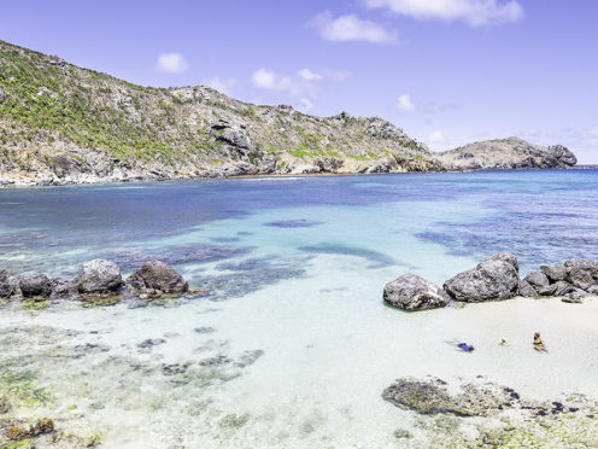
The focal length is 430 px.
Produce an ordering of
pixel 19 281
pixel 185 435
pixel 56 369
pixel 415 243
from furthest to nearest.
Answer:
pixel 415 243 → pixel 19 281 → pixel 56 369 → pixel 185 435

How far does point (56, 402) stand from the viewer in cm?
1178

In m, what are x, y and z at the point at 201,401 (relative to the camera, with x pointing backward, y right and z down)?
(-11.73, -2.49, 4.73)

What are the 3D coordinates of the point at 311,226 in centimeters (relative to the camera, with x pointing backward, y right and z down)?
(-4104, 151, 22)

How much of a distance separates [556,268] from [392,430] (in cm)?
1526

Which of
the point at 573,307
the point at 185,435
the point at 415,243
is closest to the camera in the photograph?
the point at 185,435

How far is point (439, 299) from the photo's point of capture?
17.9 m

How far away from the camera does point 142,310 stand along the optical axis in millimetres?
18762

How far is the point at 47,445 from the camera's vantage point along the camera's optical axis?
996 centimetres

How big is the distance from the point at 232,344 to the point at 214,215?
3467cm

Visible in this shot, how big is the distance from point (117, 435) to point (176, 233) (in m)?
28.0

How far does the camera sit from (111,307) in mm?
19276

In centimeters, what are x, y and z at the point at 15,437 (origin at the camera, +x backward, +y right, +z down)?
(-1030, -620, 475)

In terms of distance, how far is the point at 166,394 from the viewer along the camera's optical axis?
12146mm

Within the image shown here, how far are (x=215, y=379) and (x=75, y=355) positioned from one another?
5.03 meters

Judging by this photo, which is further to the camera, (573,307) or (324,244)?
(324,244)

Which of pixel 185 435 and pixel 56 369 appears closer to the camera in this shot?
pixel 185 435

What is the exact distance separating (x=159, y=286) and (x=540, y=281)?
1804 centimetres

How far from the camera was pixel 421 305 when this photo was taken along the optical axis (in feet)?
58.4

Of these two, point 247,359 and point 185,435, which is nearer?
point 185,435

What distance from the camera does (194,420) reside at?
1086cm

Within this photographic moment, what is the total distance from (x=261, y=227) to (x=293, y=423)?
30543 mm

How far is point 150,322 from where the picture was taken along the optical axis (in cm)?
1742
